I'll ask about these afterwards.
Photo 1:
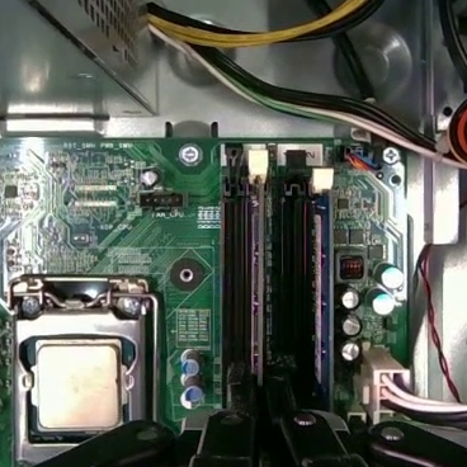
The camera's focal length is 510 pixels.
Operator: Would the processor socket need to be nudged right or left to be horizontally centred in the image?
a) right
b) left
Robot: a
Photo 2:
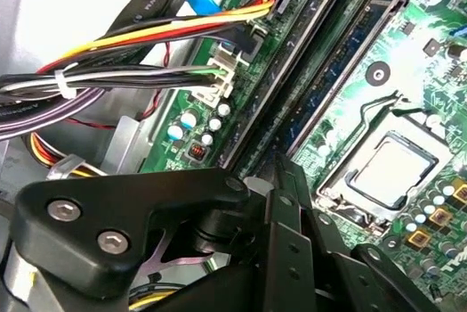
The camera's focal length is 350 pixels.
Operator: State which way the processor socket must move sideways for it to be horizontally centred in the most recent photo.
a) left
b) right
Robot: a
